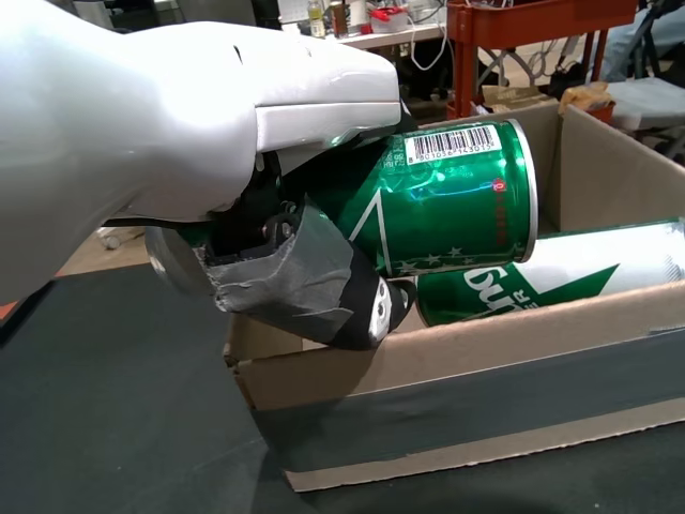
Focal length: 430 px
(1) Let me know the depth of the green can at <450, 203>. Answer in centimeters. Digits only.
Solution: 11.8
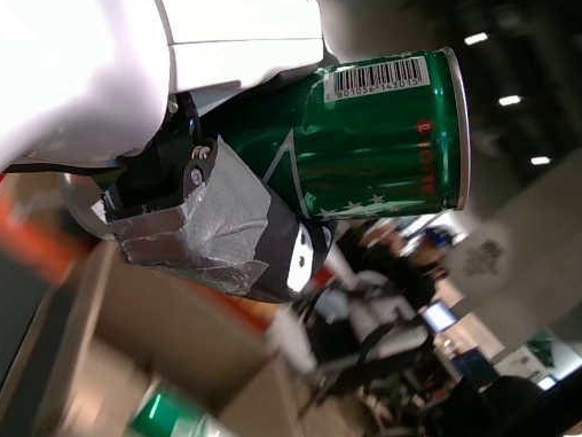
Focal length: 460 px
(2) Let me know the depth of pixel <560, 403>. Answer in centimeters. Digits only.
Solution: 58.4
